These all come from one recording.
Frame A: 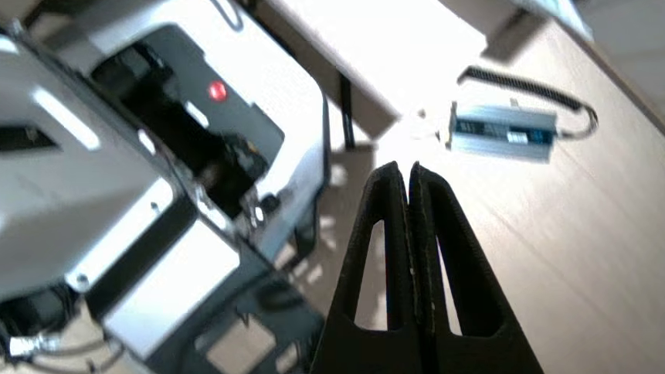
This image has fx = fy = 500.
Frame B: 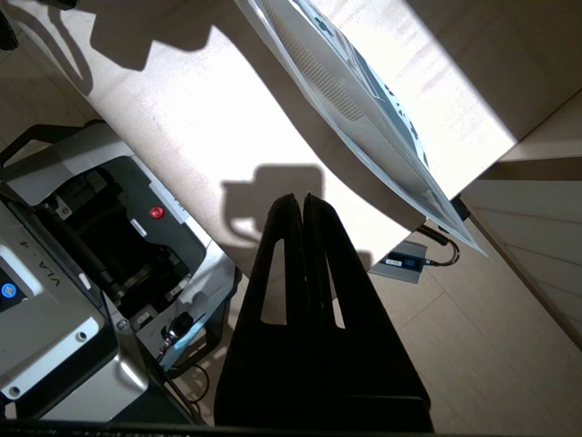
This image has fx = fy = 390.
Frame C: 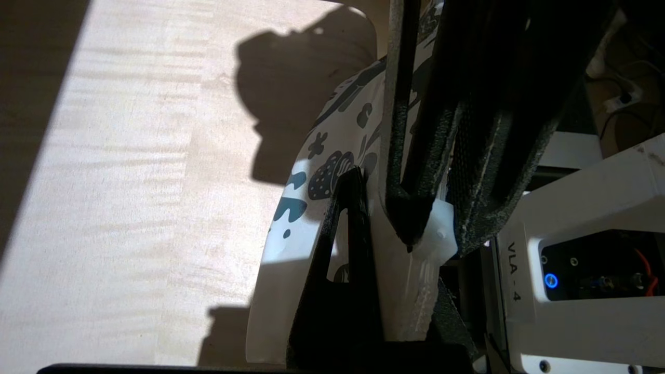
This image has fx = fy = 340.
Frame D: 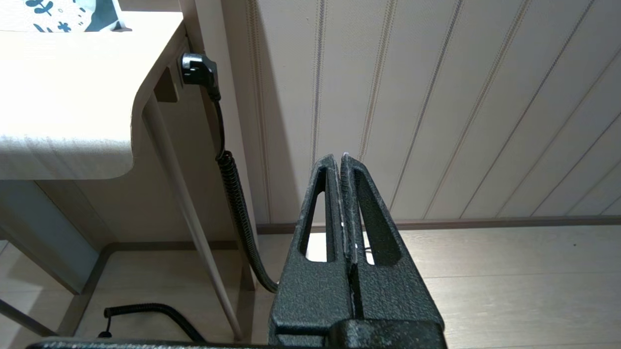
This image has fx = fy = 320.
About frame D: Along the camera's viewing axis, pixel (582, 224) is 1131 mm out.
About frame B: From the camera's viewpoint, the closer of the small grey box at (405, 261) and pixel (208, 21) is pixel (208, 21).
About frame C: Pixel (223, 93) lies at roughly 227 mm from the camera.
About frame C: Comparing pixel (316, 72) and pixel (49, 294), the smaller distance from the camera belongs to pixel (49, 294).
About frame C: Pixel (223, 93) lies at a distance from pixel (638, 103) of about 1726 mm.
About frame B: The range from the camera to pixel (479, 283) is 1129 mm.
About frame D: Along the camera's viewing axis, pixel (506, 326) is 885 mm out.
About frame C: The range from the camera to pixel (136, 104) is 214 mm.
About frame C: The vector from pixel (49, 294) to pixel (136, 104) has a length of 119 mm.
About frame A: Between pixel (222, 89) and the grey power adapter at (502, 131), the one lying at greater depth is the grey power adapter at (502, 131).
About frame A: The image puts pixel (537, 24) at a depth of 1054 mm.
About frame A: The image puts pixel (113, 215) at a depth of 425 mm.
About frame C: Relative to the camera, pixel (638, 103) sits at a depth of 1337 mm.
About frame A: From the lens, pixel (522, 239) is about 1150 mm away.
